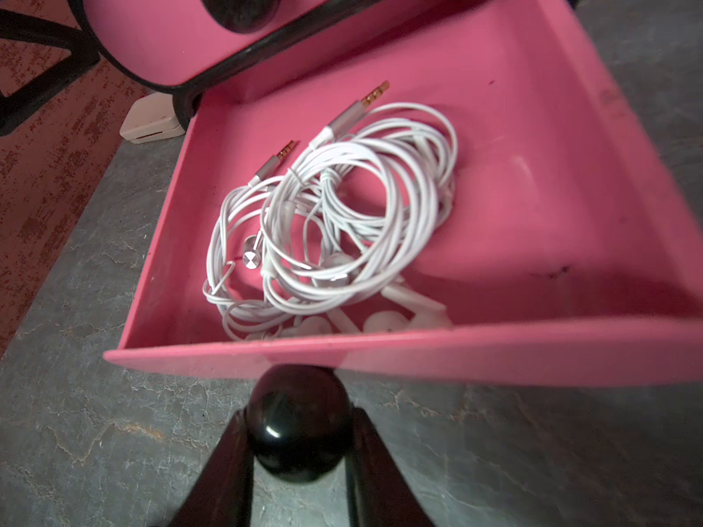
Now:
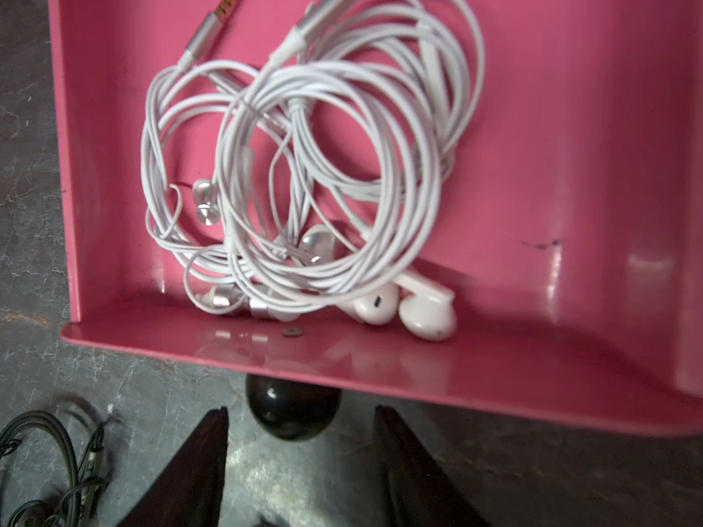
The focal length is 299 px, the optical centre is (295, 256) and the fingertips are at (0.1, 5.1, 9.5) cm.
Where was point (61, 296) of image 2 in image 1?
[172, 413]
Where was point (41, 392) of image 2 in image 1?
[156, 504]
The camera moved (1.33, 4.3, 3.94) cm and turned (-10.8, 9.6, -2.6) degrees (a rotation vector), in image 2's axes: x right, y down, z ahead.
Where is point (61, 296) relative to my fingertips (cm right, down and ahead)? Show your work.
Same point in image 1: (172, 413)
Lens distortion: small
Without the rotation = (172, 413) rotated by (10.8, -9.6, 2.6) degrees = (115, 350)
Disparity in x = 115 − 61 = 54 px
Pixels from centre = 115 − 295 = -180 px
Depth = (focal length × move right − pixels from centre × move ahead) ÷ disparity = (299 × 1.33 − (-180) × 3.94) ÷ 54 = (397.67 − (-709.2)) ÷ 54 = 1106.87 ÷ 54 = 20.5 cm
Right of the camera ≈ -16.0 cm
Down from the camera ≈ 2.6 cm
From the fingertips = (right, down, depth) − fingertips = (-16.0, 2.6, 20.5) − (0.1, 5.1, 9.5) = (-16.1, -2.5, 11.0) cm
Would closing now pinch that exact spot? no
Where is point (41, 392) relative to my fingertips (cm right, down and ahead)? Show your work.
Same point in image 1: (156, 504)
Lens distortion: small
Without the rotation = (156, 504) rotated by (10.8, -9.6, 2.6) degrees = (103, 431)
Disparity in x = 103 − 41 = 62 px
Pixels from centre = 103 − 295 = -192 px
Depth = (focal length × move right − pixels from centre × move ahead) ÷ disparity = (299 × 1.33 − (-192) × 3.94) ÷ 62 = (397.67 − (-756.48)) ÷ 62 = 1154.15 ÷ 62 = 18.6 cm
Right of the camera ≈ -15.8 cm
Down from the camera ≈ 7.9 cm
From the fingertips = (right, down, depth) − fingertips = (-15.8, 7.9, 18.6) − (0.1, 5.1, 9.5) = (-15.9, 2.8, 9.1) cm
Would closing now pinch that exact spot? no
